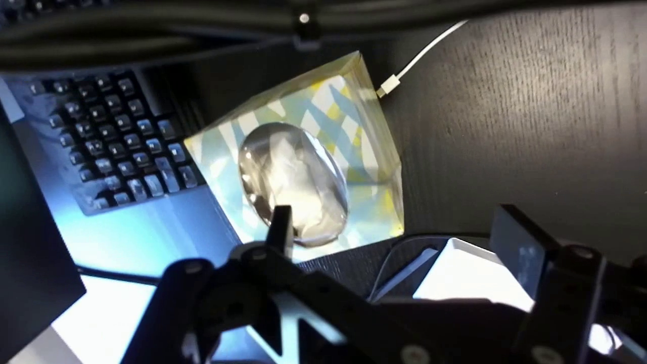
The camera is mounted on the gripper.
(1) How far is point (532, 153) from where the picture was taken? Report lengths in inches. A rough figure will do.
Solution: 13 inches
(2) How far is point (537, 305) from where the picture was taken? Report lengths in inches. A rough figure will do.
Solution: 3 inches
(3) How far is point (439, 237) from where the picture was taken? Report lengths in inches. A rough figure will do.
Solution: 15 inches
